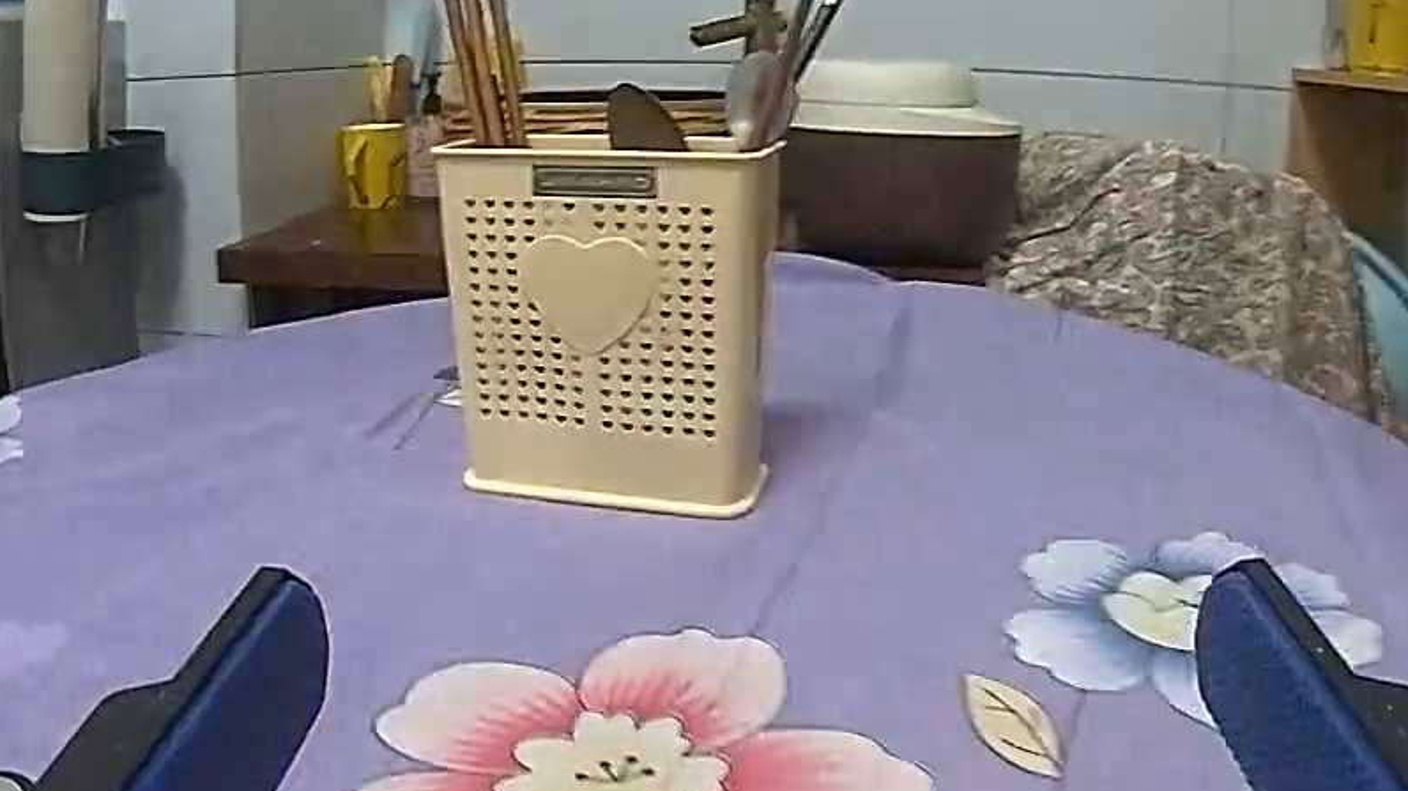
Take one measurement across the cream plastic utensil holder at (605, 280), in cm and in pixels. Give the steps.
Actual size ~ 13.6 cm
Edge pixels: (454, 318), (765, 331)
Size in the image = sqrt((765 - 454)**2 + (331 - 318)**2) = 311 px
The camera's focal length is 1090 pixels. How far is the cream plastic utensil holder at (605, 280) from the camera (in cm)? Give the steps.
Depth = focal length * actual size / size in the image = 1090 * 13.6 / 311 = 47.7 cm
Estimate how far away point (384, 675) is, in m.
0.324
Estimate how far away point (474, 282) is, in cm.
45.5
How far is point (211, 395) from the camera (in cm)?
57.2
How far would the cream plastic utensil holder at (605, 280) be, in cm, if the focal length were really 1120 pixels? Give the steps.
Depth = focal length * actual size / size in the image = 1120 * 13.6 / 311 = 49.0 cm
